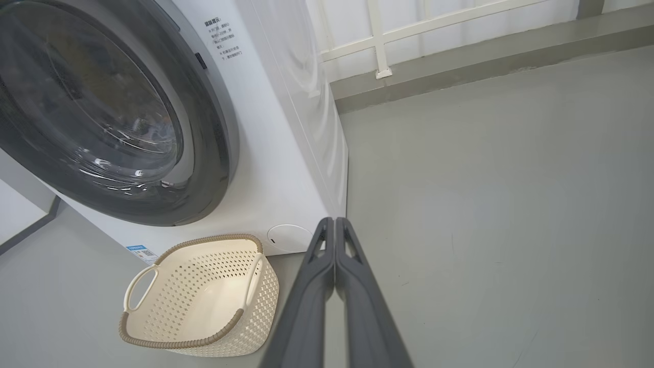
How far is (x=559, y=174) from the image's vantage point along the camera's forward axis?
533mm

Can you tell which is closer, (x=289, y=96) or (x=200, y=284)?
(x=289, y=96)

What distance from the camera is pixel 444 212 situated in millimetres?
557

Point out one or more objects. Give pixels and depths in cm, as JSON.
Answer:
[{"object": "white railing", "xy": [378, 40], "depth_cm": 96.3}, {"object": "basket", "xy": [204, 285], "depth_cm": 61.0}]

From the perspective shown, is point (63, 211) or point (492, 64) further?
point (63, 211)

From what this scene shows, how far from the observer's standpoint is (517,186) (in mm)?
544

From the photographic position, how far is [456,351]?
0.365 metres

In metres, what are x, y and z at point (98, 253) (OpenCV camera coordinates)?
(-0.852, 0.252, 0.886)

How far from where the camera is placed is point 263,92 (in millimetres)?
331

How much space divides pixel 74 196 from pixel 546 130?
1.098m

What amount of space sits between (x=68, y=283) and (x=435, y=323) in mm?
1159

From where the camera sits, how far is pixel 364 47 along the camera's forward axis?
98.6 centimetres

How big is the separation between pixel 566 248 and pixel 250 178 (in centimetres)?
56.2

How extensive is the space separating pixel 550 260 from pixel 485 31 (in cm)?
100.6

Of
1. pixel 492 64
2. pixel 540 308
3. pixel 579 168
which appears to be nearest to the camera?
pixel 540 308

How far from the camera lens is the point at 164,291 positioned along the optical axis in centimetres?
53.8

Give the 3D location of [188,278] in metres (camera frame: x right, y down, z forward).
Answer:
(-0.335, 0.223, 0.586)

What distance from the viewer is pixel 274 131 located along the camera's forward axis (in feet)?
1.215
